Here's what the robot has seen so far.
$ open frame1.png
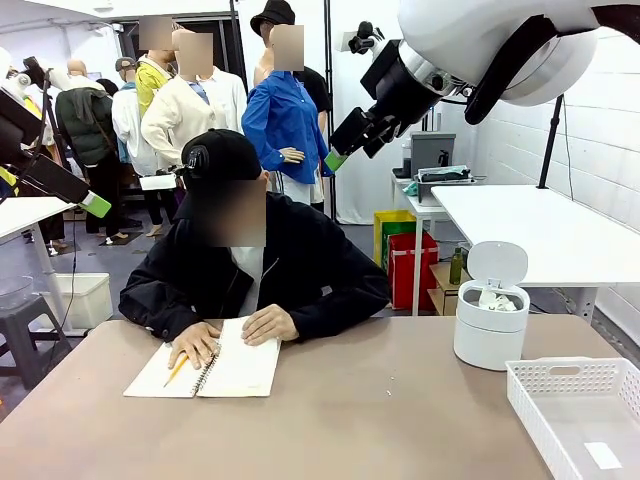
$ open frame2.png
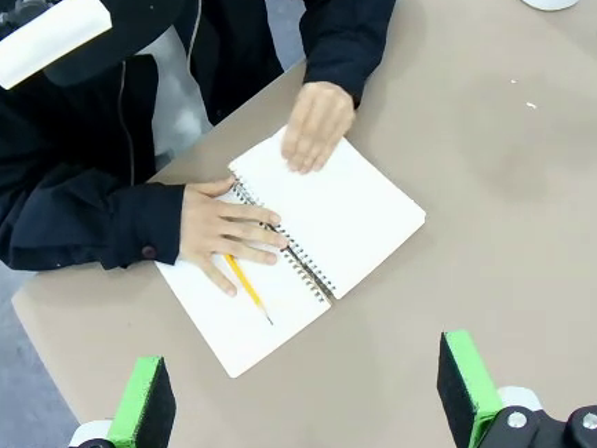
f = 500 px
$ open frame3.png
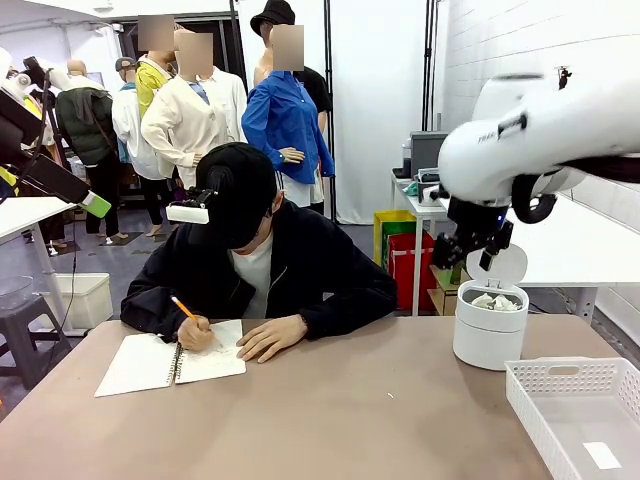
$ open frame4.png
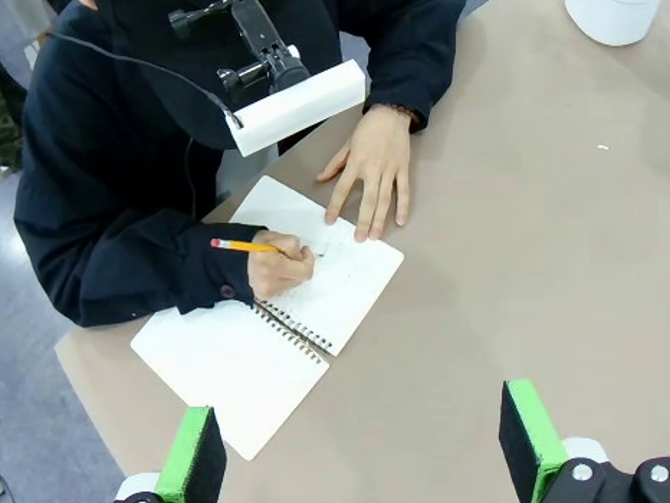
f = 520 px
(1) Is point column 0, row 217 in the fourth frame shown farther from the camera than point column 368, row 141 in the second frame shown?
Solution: yep
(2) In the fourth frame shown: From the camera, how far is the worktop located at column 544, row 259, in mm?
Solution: 567
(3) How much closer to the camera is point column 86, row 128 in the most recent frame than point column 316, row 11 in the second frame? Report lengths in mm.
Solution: 115
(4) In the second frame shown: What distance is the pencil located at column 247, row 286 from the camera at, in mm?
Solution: 576
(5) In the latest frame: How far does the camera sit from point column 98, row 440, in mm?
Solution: 1410
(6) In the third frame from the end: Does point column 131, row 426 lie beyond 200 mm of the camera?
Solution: nope
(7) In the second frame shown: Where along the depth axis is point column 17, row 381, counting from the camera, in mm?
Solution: 1413
